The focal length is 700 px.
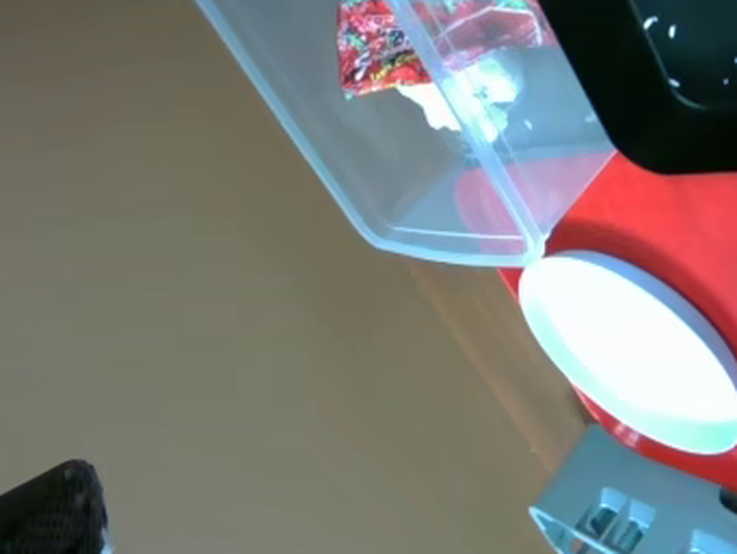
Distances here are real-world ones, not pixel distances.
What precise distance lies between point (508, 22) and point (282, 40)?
15.2 cm

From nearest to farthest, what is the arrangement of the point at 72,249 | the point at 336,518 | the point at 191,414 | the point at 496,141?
the point at 496,141 → the point at 72,249 → the point at 191,414 → the point at 336,518

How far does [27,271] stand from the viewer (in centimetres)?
59.9

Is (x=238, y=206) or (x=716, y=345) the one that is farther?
(x=238, y=206)

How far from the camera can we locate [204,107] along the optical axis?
64.8 centimetres

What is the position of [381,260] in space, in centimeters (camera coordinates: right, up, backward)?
(1.5, 1.8, -74.0)

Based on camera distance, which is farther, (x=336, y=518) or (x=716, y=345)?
(x=336, y=518)

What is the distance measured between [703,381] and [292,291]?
391mm

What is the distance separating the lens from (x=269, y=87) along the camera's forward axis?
1.383ft

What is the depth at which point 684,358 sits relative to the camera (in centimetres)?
45.0

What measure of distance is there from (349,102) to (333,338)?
0.327 metres

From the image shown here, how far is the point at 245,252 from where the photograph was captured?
0.675m

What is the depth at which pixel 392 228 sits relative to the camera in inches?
17.80

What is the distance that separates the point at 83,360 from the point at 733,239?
20.37 inches

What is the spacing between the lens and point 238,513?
2.273 ft

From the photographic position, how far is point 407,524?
77.7 centimetres

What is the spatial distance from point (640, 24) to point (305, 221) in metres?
0.441

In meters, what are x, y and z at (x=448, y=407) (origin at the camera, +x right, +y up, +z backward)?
(0.091, -0.145, -0.789)

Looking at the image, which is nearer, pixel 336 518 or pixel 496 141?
pixel 496 141

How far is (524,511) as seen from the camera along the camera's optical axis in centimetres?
85.0

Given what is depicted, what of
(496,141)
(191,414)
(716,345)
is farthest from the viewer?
(191,414)

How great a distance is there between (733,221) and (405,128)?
215 millimetres

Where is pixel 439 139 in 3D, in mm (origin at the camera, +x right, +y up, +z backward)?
(50, 94, -475)
